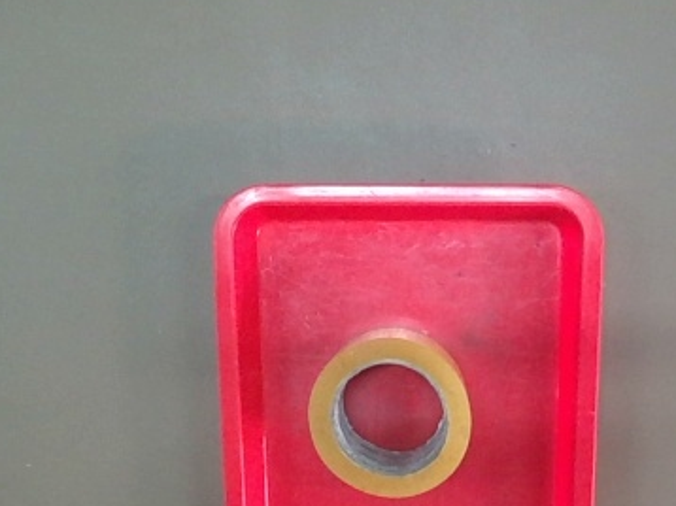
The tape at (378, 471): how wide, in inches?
4.4 in

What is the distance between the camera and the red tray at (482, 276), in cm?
52.5 cm

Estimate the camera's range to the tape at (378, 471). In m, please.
0.507 m

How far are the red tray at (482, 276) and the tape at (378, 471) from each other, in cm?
15.6 cm

